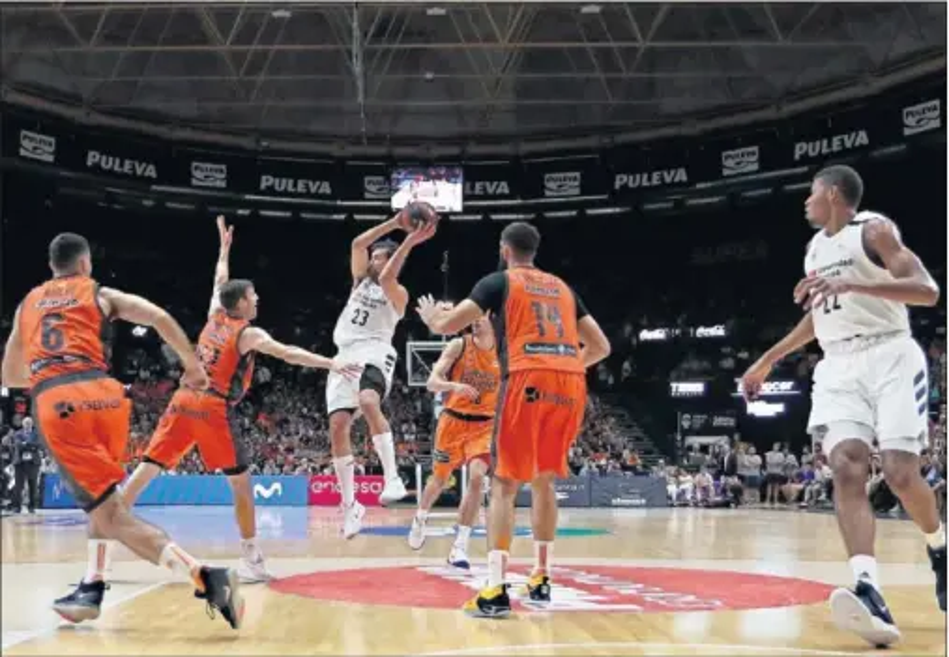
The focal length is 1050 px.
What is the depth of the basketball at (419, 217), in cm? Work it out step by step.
Opposite edges: (401, 215), (438, 215)
Physical size: about 23.0 cm
Size in pixels = 438 - 401 = 37 px
Distance = focal length * physical size / size in pixels = 1050 * 23.0 / 37 = 652.7 cm
